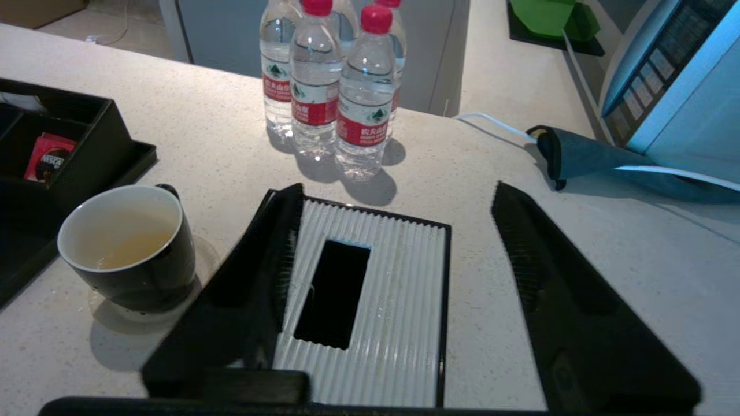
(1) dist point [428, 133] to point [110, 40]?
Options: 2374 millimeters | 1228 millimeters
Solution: 2374 millimeters
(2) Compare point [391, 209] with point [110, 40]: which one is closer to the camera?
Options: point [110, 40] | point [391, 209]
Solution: point [391, 209]
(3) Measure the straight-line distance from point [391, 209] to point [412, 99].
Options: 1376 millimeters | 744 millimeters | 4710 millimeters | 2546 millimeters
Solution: 1376 millimeters
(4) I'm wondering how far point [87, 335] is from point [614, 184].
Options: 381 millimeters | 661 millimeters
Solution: 661 millimeters
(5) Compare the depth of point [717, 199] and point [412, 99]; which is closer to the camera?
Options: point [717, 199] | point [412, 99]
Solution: point [717, 199]
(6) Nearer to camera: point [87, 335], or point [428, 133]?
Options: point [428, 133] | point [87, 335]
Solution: point [87, 335]
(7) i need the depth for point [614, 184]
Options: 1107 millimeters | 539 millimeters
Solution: 539 millimeters
